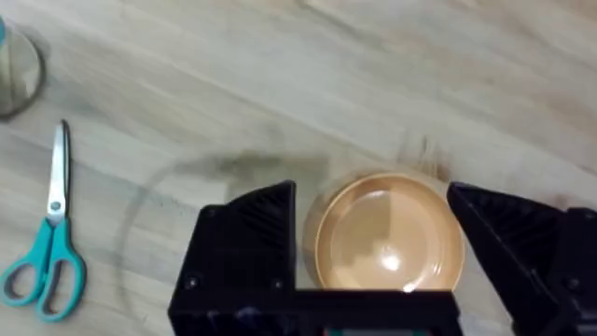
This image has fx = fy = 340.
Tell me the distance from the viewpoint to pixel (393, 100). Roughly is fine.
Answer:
Approx. 42 centimetres
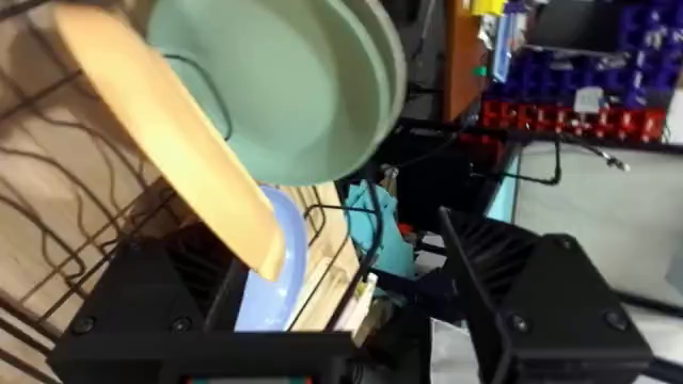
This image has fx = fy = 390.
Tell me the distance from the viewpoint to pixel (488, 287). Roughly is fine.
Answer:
Approx. 15 centimetres
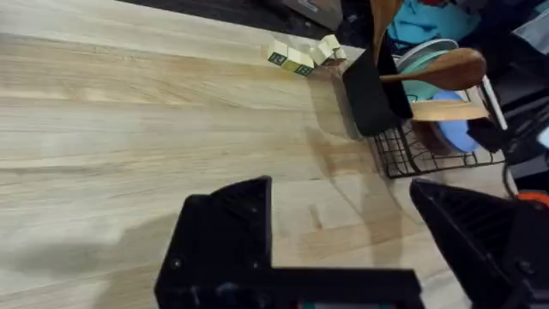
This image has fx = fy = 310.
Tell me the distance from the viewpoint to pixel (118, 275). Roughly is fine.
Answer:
Approx. 38 centimetres
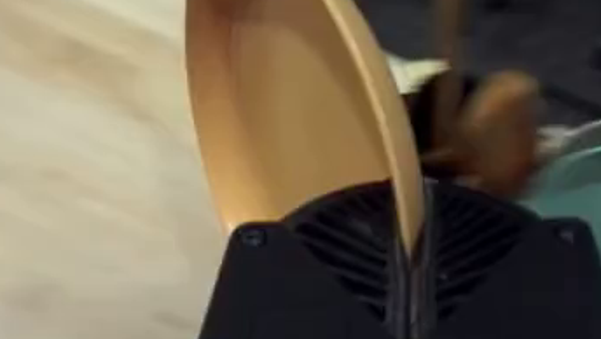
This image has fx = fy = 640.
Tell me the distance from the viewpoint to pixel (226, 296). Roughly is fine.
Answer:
Approx. 14 centimetres
